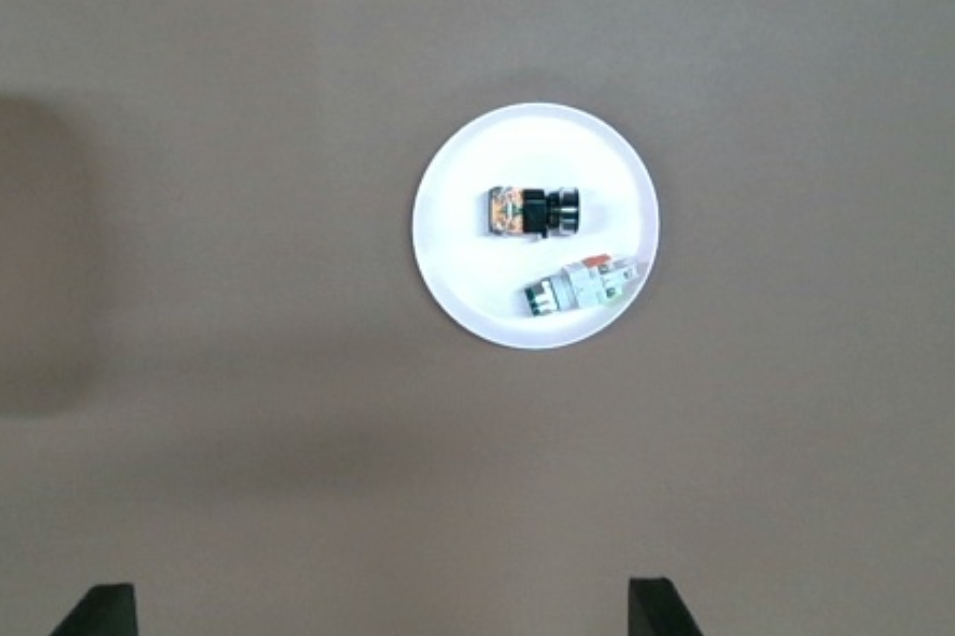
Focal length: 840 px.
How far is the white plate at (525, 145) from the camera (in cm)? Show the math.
True span ~ 18.5 cm
Edges: (414, 225), (659, 225)
Span in pixels = 659 - 414 = 245 px
Depth = focal length * true span / span in pixels = 840 * 18.5 / 245 = 63.4 cm
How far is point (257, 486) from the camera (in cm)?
67.6
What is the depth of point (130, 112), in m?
0.640
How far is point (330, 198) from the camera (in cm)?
64.4
